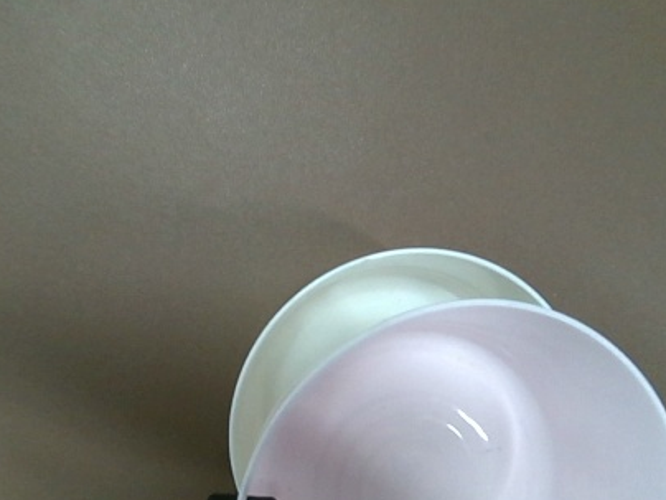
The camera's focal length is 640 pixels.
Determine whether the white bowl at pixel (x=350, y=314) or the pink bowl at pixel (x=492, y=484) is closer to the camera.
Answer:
The pink bowl
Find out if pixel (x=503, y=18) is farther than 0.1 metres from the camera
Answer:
Yes
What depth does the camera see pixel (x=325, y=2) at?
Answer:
About 0.231 metres
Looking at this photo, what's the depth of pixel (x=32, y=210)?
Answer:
About 0.221 metres
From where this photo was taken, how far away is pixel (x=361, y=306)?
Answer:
About 0.224 metres
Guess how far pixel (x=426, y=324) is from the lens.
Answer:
About 0.174 metres
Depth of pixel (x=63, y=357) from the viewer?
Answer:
About 0.227 metres
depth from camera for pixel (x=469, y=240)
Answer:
About 0.247 metres
